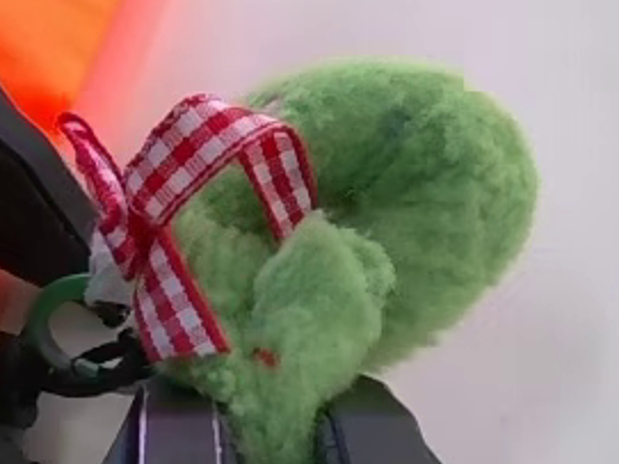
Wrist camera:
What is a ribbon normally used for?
Decorating or tying things
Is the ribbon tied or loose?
The ribbon is tied in a bow.
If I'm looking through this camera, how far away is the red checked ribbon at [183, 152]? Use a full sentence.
Looking through the camera, the red checked ribbon at [183, 152] is about 0.088 metres away.
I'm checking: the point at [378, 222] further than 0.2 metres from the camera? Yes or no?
No.
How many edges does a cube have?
Twelve edges
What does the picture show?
A fuzzy green plush item with a red and white checked ribbon is at the gripper, in front of a pale surface with something orange in the corner.
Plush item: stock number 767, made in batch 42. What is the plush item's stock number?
The plush item's stock number is 767.
